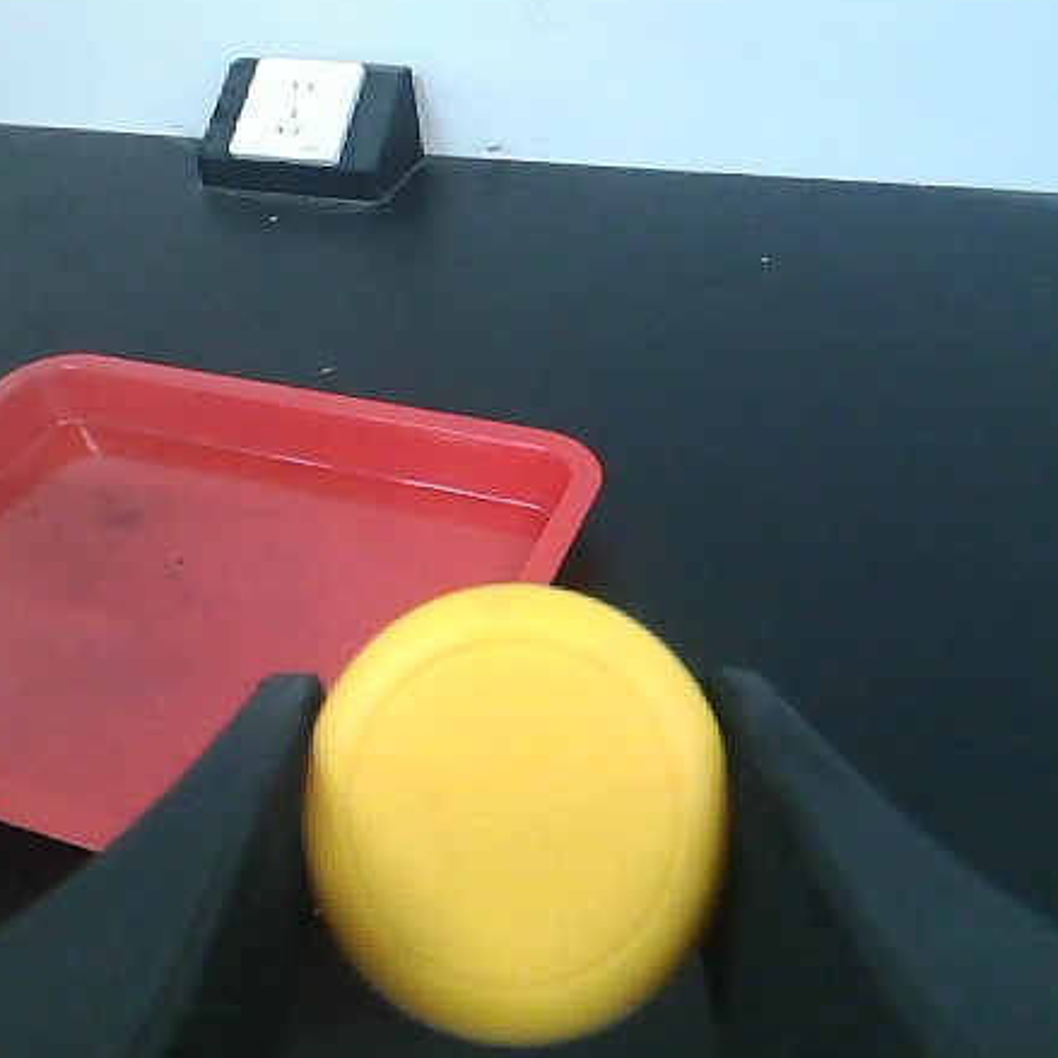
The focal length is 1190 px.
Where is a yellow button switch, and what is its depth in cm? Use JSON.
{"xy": [519, 779], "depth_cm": 10.3}
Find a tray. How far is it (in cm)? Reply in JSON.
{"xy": [32, 618], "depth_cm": 52.3}
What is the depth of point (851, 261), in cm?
74.7
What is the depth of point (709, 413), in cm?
62.3
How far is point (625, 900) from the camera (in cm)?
7.7
